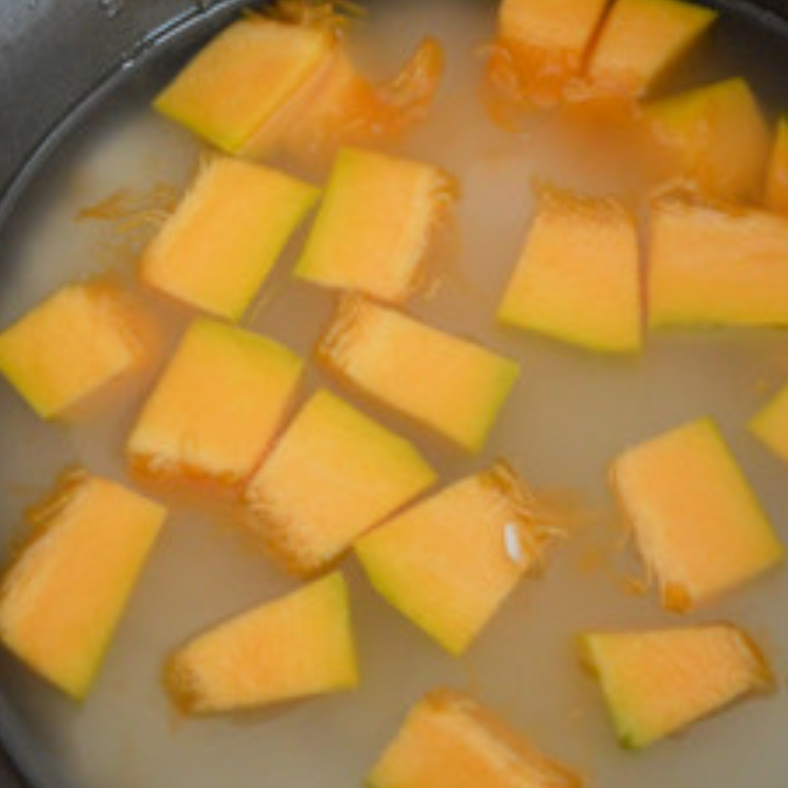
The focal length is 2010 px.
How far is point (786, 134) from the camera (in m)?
0.407
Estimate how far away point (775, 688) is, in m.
0.364
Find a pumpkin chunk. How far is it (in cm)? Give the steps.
Pixel: (75, 579)
Endpoints: (36, 670), (110, 481)
Span in pixels = √((110 - 36)² + (670 - 481)²) = 203 px
Actual span ≈ 3.7 cm
Depth = focal length × actual span / span in pixels = 2010 × 3.7 / 203 = 36.6 cm
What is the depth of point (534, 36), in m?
0.416
